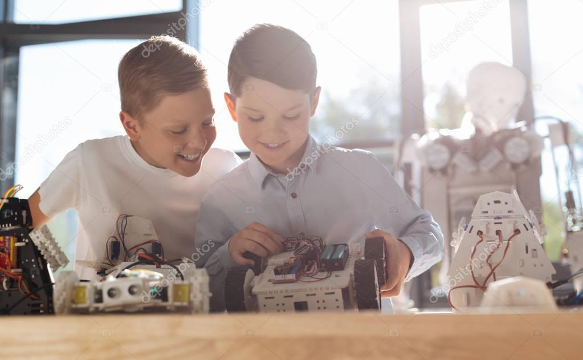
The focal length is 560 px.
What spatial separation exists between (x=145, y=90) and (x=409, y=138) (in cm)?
139

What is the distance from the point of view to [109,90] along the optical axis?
1420mm

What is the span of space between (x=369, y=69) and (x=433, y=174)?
0.60m

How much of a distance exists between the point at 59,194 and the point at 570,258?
1.06 meters

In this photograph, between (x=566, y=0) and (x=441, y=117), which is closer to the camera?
(x=566, y=0)

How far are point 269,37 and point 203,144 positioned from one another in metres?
0.27

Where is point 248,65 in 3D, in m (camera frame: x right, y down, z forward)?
(-0.09, -0.24, 1.18)

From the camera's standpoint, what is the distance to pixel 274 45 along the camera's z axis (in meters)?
1.19

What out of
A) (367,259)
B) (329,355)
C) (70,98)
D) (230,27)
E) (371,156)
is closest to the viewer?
(329,355)

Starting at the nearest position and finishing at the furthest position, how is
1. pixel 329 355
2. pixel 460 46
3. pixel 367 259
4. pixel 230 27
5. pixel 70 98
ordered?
1. pixel 329 355
2. pixel 367 259
3. pixel 230 27
4. pixel 70 98
5. pixel 460 46

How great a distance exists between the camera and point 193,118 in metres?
1.19

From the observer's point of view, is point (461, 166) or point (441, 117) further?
point (441, 117)

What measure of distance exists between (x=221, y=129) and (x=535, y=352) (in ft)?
2.70

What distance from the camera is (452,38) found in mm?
1975

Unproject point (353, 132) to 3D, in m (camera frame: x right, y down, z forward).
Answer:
(0.30, -0.23, 2.68)

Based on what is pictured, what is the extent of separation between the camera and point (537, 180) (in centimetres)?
205

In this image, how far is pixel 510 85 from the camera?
2111 mm

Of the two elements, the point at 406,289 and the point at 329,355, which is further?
the point at 406,289

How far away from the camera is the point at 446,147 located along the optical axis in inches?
86.4

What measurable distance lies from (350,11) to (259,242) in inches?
39.9

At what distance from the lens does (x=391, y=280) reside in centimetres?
106

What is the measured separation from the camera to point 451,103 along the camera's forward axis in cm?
256

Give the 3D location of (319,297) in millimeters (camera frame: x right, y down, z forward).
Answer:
(47, 196, 930)
